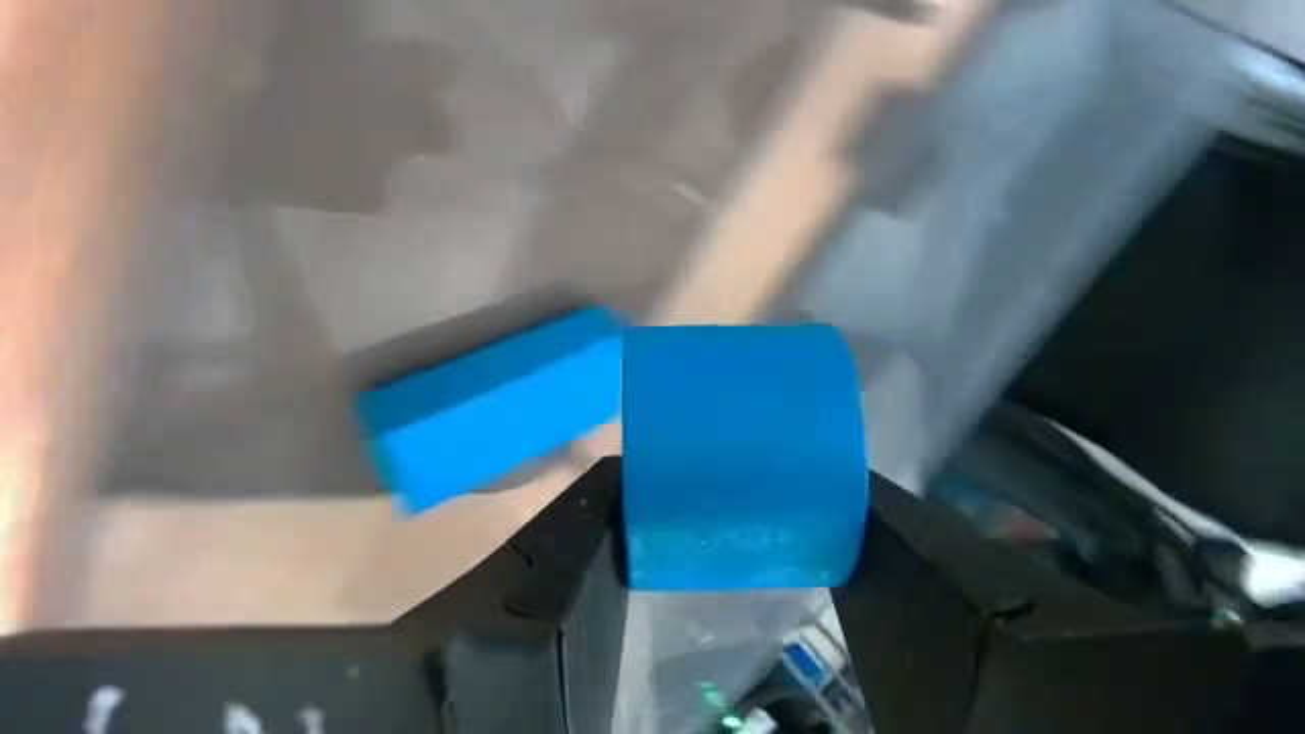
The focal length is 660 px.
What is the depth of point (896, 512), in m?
0.08
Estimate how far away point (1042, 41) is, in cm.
21.6
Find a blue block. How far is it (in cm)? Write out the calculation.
Pixel: (486, 410)
Edge pixels: (481, 350), (525, 462)
Size in the image = sqrt((525 - 481)^2 + (462 - 350)^2) = 120 px
Real size: about 2.6 cm
Depth = focal length * real size / size in the image = 660 * 2.6 / 120 = 14.3 cm
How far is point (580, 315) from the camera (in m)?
0.15
